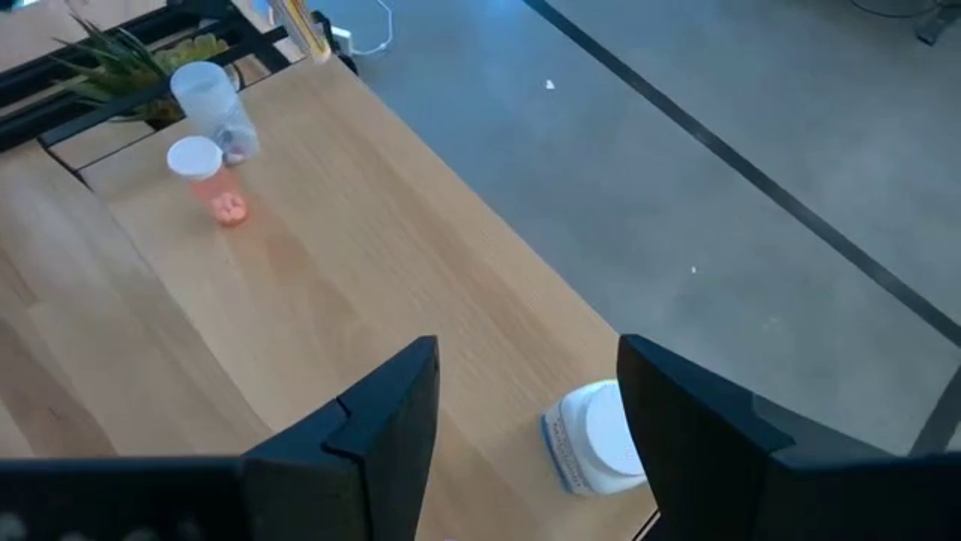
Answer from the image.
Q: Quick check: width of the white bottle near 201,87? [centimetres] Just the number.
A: 3.3
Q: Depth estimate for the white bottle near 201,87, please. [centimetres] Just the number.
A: 28.7
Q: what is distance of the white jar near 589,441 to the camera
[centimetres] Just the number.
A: 20.8
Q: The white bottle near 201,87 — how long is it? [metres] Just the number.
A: 0.067
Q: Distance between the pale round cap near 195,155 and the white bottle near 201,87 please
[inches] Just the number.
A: 2.0
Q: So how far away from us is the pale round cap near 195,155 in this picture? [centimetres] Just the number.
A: 26.6
